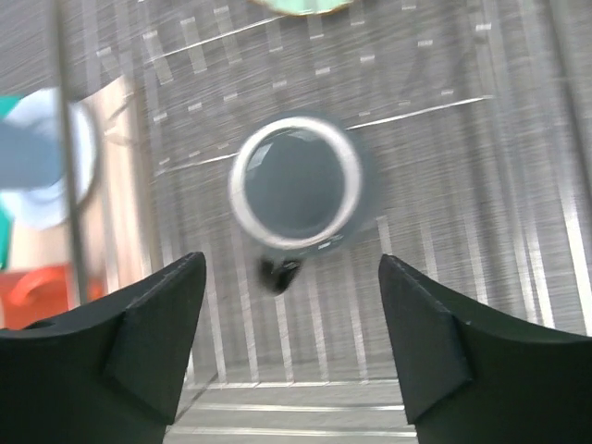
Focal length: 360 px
Which object, the spot at pixel (329, 191) or the spot at pixel (574, 177), has more distance to the camera?

the spot at pixel (574, 177)

The spot at pixel (319, 229) to the spot at pixel (546, 234), how far?

0.180m

Where along the depth axis is the dark grey mug located at (296, 180), counting from the camera?

0.200m

Estimate depth: the spot at pixel (319, 229).

0.192m

the spot at pixel (267, 398) or the spot at pixel (298, 252) nearer to camera

the spot at pixel (298, 252)

Determine whether the spot at pixel (546, 234) is positioned at a distance of less than 0.35m from the camera.

yes

What's the distance from my viewpoint to the spot at pixel (16, 278)?

0.293m

